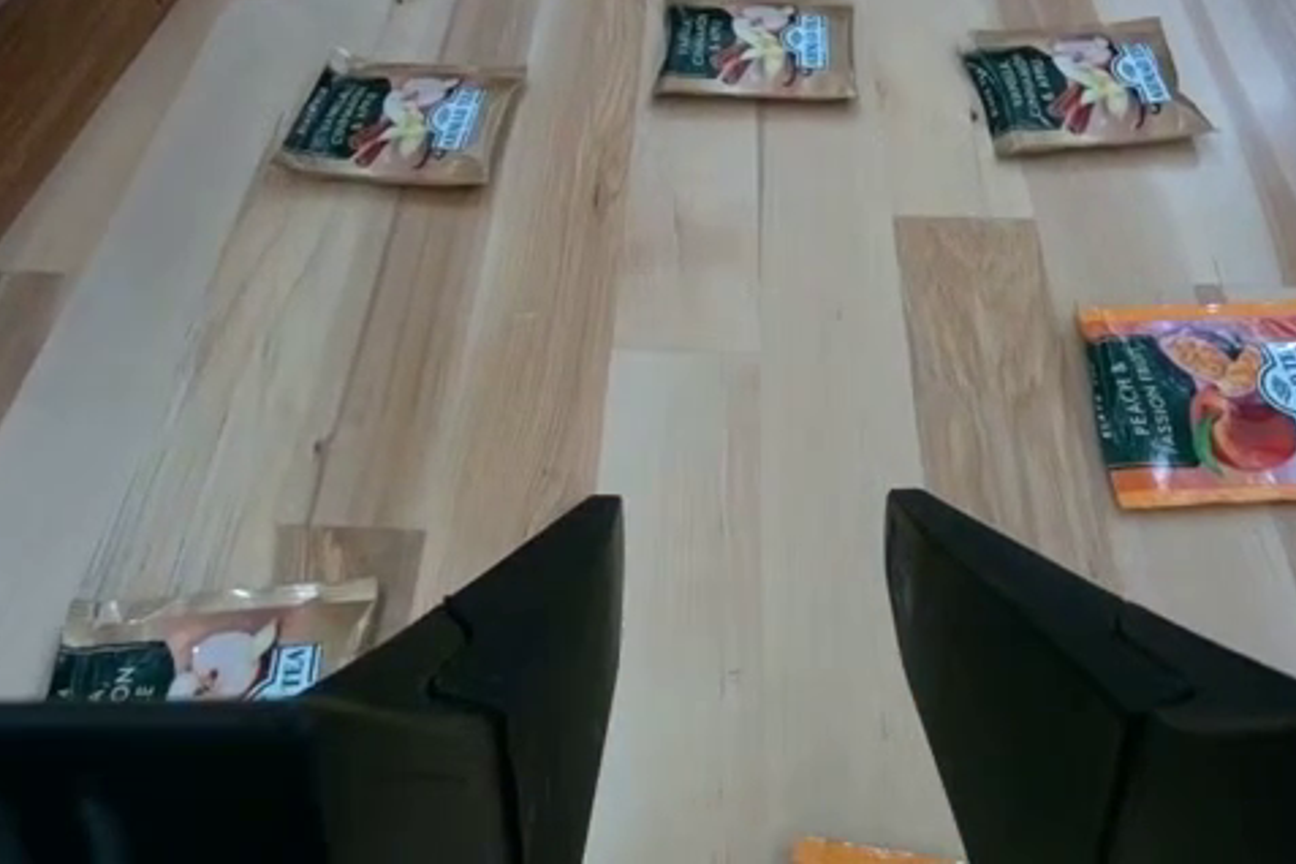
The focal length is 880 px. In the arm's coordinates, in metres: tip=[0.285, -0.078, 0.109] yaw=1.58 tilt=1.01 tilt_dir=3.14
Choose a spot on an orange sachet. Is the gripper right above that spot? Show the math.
Orange sachet: pixel (1232, 417)
Spot straight below the gripper: (719, 771)
Error right in the picture ≈ 0.143 m
Error up in the picture ≈ 0.088 m
Picture right, in the arm's axes = (cos(yaw), sin(yaw)) = (cos(1.58), sin(1.58)) = (-0.009, 1.000)
Picture up, in the arm's axes = (-sin(yaw), cos(yaw)) = (-1.000, -0.009)
Move = error right × picture right + error up × picture up = 0.143 × (-0.009, 1.000) + 0.088 × (-1.000, -0.009) = (-0.089, 0.142) m
Goal = tip + move = (0.285, -0.078) + (-0.089, 0.142) = (0.196, 0.064) m
Distance to move = √((-0.089)² + 0.142²) = 0.168 m
Lined up (within 0.02 m)? 0.168 ≥ 0.02, so no
